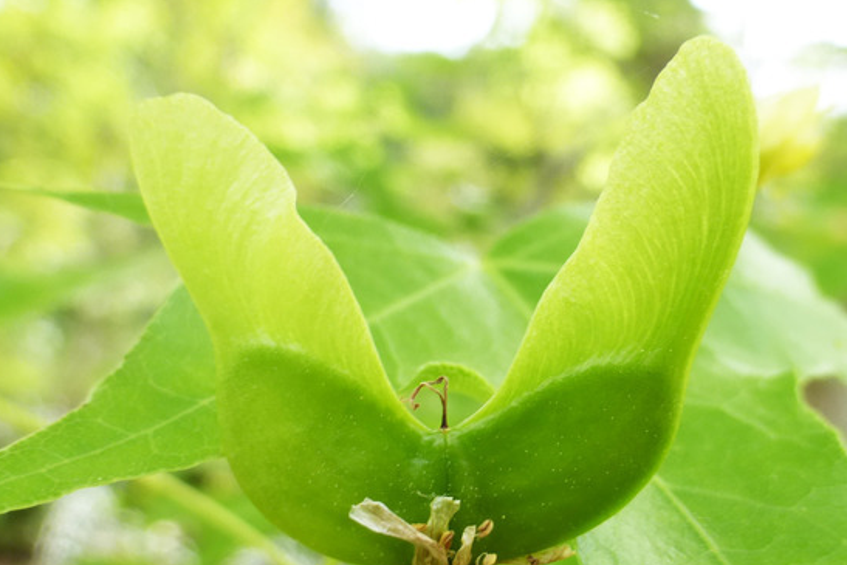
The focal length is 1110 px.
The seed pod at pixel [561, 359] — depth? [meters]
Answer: 0.046 m.
